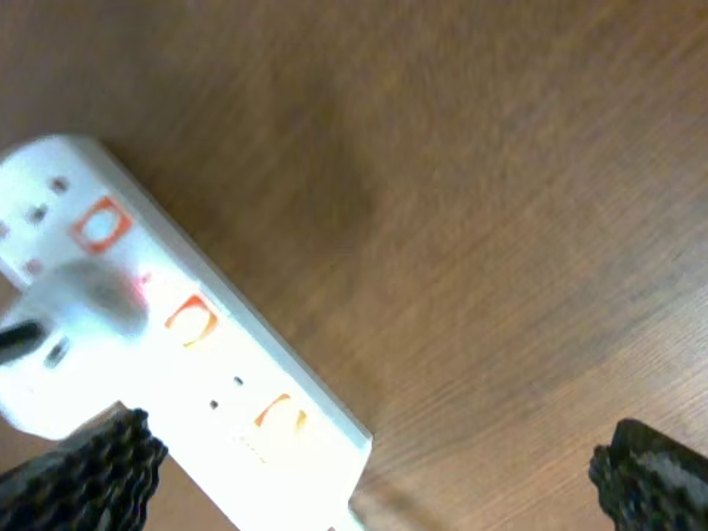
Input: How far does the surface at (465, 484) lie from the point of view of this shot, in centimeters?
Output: 20.9 cm
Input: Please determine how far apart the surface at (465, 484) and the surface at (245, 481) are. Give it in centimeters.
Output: 9.6 cm
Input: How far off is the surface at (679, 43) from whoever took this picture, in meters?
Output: 0.152 m
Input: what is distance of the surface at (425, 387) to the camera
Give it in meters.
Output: 0.205 m
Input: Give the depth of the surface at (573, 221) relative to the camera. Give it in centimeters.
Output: 17.4 cm
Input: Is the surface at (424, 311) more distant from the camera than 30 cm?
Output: No
